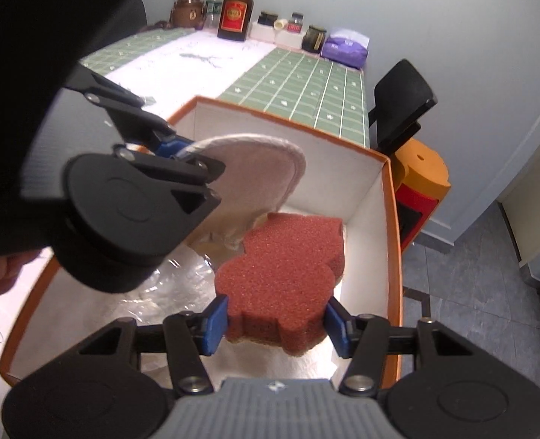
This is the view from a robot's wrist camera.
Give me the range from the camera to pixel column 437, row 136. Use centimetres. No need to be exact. 100 cm
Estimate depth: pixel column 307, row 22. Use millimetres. 821 mm
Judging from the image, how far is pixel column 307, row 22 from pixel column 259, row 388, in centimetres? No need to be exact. 107 cm
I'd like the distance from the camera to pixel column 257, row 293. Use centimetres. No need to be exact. 14 cm
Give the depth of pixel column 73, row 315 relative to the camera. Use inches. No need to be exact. 6 in
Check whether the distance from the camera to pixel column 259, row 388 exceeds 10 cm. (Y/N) N
